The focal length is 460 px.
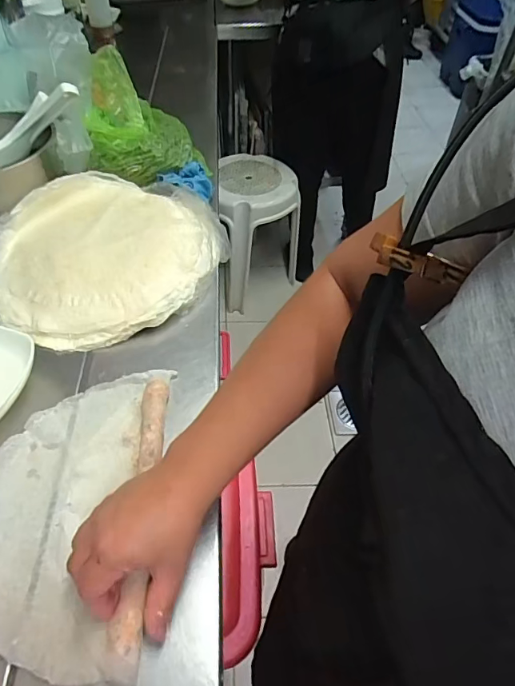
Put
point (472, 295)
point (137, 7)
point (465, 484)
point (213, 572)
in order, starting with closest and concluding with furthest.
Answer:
point (465, 484)
point (472, 295)
point (213, 572)
point (137, 7)

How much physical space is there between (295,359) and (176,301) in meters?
0.234

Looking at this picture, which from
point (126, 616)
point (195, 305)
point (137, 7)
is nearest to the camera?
point (126, 616)

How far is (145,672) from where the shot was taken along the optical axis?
32.4 cm

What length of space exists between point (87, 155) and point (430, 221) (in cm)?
56.9

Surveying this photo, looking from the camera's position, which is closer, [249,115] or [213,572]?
[213,572]

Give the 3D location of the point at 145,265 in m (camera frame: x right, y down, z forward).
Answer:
(-0.132, -0.092, 0.529)

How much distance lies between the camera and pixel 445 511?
0.639ft

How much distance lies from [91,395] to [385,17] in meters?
1.122

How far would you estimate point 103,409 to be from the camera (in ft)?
1.497

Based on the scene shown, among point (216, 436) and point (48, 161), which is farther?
point (48, 161)

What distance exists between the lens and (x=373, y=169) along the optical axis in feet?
5.275

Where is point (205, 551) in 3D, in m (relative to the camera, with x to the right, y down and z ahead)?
(-0.042, 0.168, 0.378)

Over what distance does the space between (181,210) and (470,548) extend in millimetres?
530

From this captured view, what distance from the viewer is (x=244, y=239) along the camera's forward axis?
1453 mm

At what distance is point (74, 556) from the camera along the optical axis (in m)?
0.331

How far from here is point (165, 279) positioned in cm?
53.0

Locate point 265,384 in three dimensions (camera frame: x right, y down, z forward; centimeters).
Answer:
(0.5, 3.1, 34.0)

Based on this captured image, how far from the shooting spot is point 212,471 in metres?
0.329

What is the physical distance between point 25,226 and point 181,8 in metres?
1.470

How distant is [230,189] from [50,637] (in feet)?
4.262

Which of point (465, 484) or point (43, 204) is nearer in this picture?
point (465, 484)

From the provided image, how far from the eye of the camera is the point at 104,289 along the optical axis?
1.693 feet
